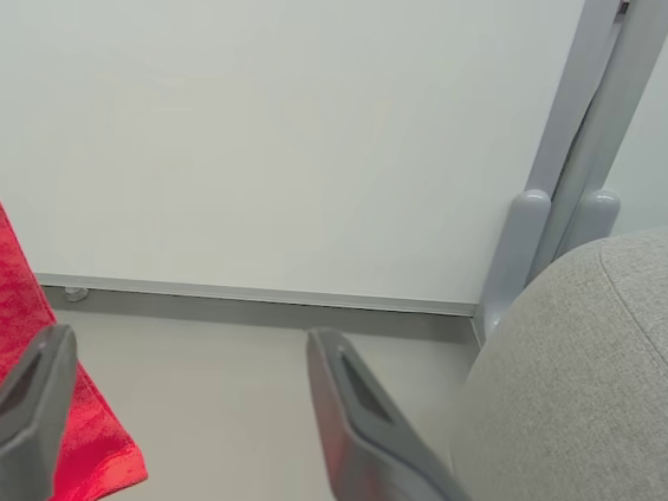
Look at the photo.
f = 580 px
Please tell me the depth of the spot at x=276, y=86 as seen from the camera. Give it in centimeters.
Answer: 62.2cm
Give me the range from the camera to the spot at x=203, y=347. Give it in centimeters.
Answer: 76.2cm
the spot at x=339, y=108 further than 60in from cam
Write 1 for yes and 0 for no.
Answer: 0
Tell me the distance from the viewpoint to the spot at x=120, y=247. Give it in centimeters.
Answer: 71.4cm
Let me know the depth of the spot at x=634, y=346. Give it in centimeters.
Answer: 36.0cm
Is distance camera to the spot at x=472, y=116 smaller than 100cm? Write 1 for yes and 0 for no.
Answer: 1
